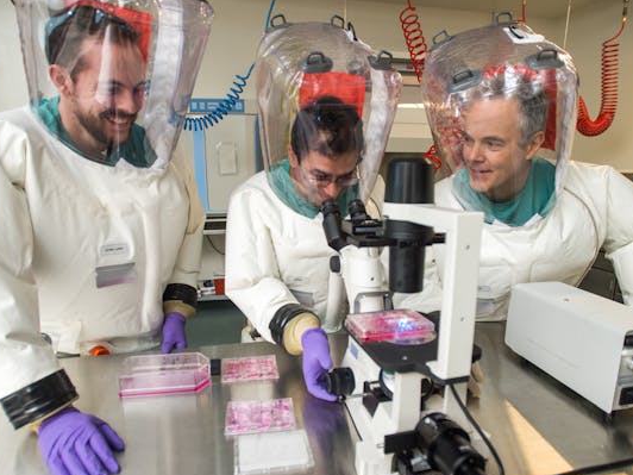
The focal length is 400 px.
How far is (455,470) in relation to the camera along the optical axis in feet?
1.44

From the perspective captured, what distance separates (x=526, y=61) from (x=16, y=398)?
1.37 m

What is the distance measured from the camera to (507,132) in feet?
3.70

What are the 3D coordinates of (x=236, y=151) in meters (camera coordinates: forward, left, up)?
(2.75, 0.54, 0.57)

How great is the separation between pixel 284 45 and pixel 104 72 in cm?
48

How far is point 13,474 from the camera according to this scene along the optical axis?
0.59m

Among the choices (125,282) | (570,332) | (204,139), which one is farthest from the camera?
(204,139)

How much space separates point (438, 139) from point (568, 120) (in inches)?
14.0

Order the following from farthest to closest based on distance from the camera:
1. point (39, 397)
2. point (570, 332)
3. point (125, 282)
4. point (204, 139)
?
point (204, 139) → point (125, 282) → point (570, 332) → point (39, 397)

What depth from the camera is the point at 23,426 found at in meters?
0.66

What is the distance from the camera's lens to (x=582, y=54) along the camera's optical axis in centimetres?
332

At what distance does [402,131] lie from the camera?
280 cm

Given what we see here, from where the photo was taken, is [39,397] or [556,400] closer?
[39,397]

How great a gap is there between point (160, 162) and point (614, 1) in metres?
3.57

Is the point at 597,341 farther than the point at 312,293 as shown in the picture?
No

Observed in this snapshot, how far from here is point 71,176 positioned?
0.90 m

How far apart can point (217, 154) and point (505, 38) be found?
193 cm

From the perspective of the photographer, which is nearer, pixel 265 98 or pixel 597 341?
pixel 597 341

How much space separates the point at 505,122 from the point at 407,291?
2.60ft

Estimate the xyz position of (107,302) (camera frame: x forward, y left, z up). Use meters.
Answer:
(1.00, 0.52, -0.16)

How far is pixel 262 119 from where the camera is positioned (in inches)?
45.8

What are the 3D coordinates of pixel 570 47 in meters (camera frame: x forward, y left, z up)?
(3.44, -2.11, 1.57)

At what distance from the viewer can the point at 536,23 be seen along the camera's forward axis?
353 centimetres
